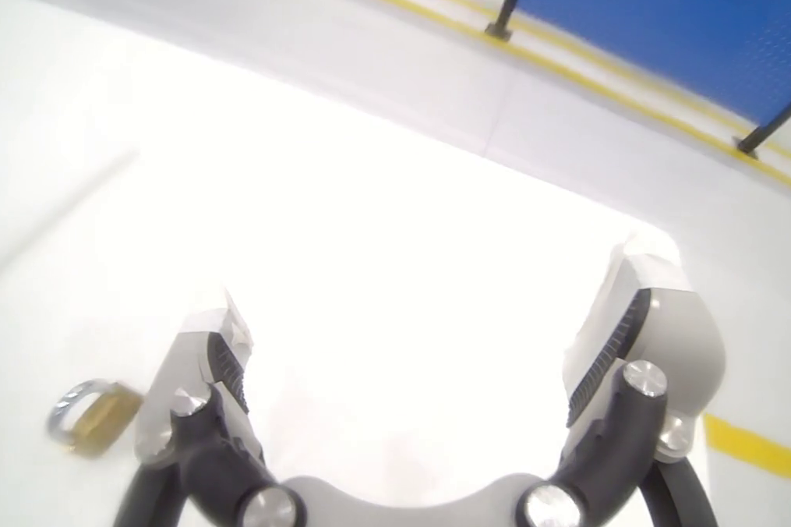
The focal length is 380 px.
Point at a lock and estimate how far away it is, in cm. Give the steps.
Location: (107, 416)
Edge pixels: (68, 446), (114, 383)
Apparent size = √((114 − 68)² + (446 − 383)²) = 78 px
Real size ≈ 4.1 cm
Depth = focal length × real size / apparent size = 380 × 4.1 / 78 = 20.0 cm
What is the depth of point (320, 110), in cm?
42.3
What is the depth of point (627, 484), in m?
0.06
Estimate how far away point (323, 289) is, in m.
0.31
